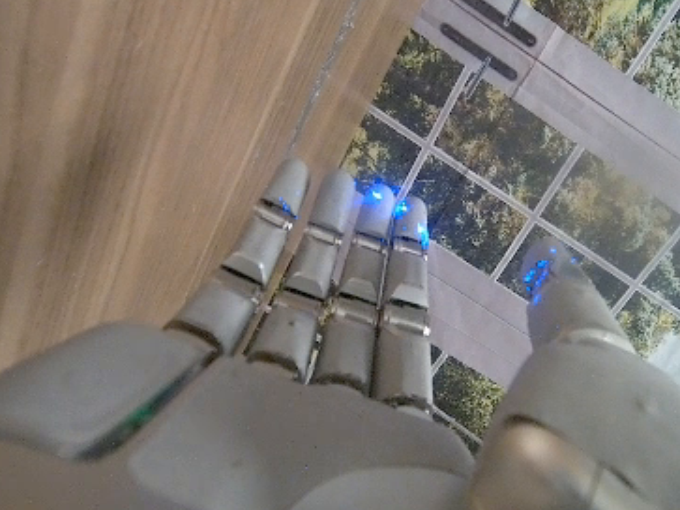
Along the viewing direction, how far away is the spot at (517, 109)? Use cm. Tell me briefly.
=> The spot at (517, 109) has a depth from the camera of 58.6 centimeters.
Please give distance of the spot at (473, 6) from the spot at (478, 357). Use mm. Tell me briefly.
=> The distance separating the spot at (473, 6) and the spot at (478, 357) is roughly 501 millimeters.
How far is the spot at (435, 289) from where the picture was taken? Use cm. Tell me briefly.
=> The spot at (435, 289) is at a depth of 69.4 centimeters.
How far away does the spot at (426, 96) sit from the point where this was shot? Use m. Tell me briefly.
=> The range from the camera to the spot at (426, 96) is 0.619 meters.
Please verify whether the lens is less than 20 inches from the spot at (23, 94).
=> Yes.
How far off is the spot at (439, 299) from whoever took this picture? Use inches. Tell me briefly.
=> In this image, the depth of the spot at (439, 299) is roughly 27.4 inches.
